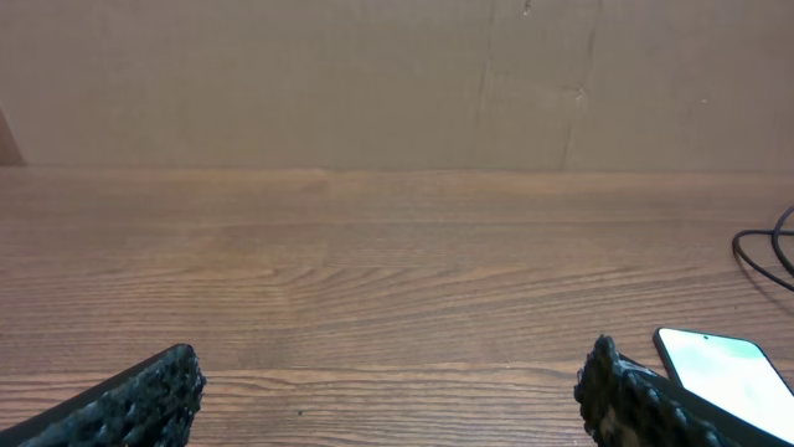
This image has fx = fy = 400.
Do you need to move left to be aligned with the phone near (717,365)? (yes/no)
no
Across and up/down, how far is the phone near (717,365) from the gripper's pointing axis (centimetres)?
right by 24.3 cm, down by 15.7 cm
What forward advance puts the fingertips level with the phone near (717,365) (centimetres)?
15.4 cm
